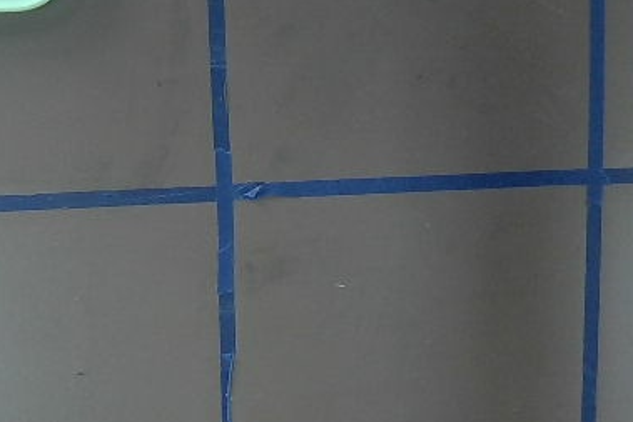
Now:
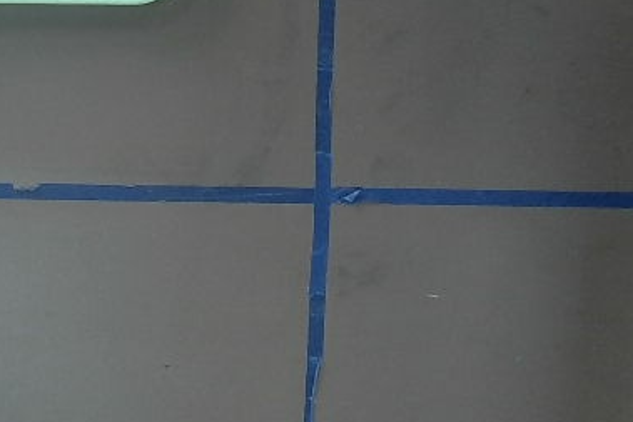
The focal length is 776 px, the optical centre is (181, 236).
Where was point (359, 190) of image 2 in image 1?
[261, 186]
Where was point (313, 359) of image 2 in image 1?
[226, 356]
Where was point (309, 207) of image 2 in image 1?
[213, 205]
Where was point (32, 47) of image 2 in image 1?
out of view
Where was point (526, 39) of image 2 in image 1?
[415, 26]
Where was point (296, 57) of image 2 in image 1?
[188, 56]
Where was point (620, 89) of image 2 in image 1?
[510, 70]
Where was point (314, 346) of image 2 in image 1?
[227, 343]
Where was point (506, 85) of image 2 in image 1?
[399, 73]
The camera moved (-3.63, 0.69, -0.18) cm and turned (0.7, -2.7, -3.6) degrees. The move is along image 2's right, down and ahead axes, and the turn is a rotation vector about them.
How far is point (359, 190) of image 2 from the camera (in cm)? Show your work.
Match in image 1: (261, 186)
Lens distortion: small
Corrected for the turn = (261, 186) rotated by (-0.7, 2.7, 3.6) degrees = (301, 202)
Parallax in x = 301 - 359 = -58 px
Pixels from centre = 301 - 181 = 120 px
Depth = (focal length * move right - pixels from centre * move ahead) / parallax = (776 * (-3.63) - 120 * (-0.18)) / (-58) = (-2816.88 - (-21.6)) / (-58) = -2795.28 / (-58) = 48.2 cm
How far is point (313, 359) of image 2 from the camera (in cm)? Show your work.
Match in image 1: (226, 356)
Lens distortion: small
Corrected for the turn = (226, 356) rotated by (-0.7, 2.7, 3.6) degrees = (255, 370)
Parallax in x = 255 - 313 = -58 px
Pixels from centre = 255 - 181 = 74 px
Depth = (focal length * move right - pixels from centre * move ahead) / parallax = (776 * (-3.63) - 74 * (-0.18)) / (-58) = (-2816.88 - (-13.32)) / (-58) = -2803.56 / (-58) = 48.3 cm
